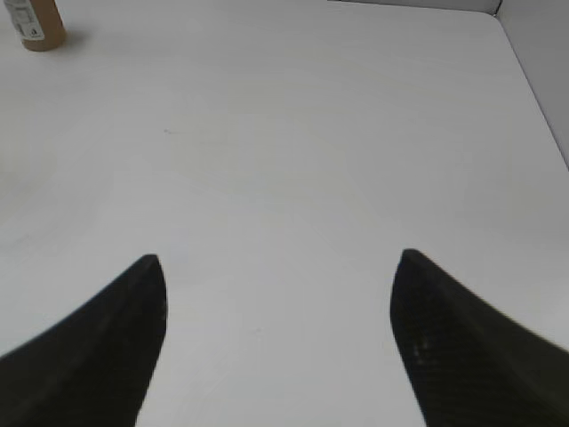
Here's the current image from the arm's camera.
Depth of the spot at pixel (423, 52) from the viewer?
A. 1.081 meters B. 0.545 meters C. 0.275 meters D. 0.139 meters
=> B.
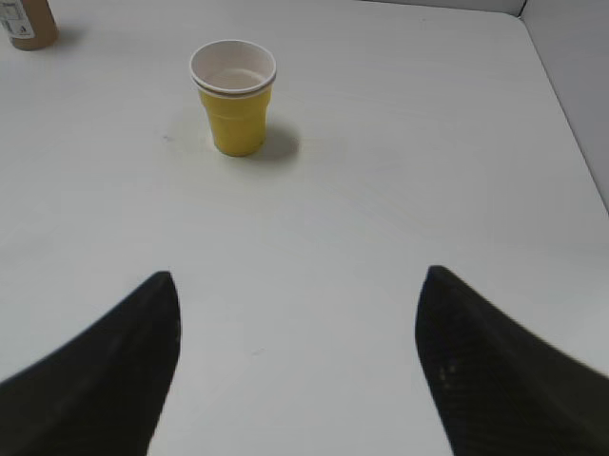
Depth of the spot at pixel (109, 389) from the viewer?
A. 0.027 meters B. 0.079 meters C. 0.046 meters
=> B.
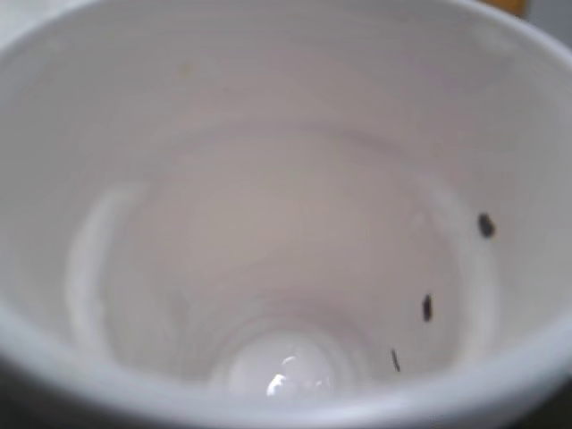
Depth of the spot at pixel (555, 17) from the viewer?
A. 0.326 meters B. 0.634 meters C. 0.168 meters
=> A.
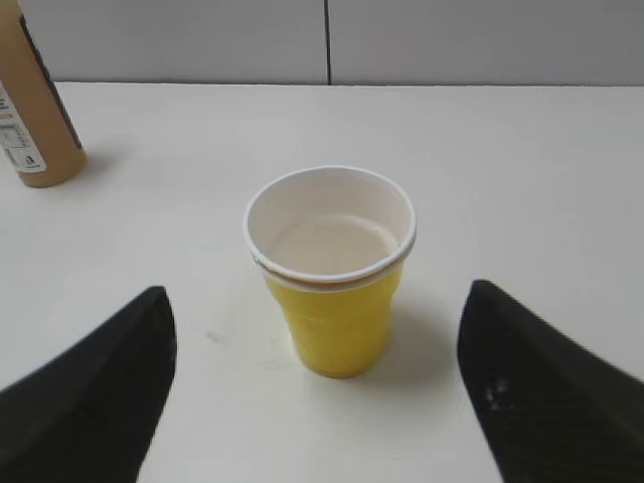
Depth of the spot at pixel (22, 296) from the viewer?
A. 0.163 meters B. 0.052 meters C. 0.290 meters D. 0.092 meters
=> C.
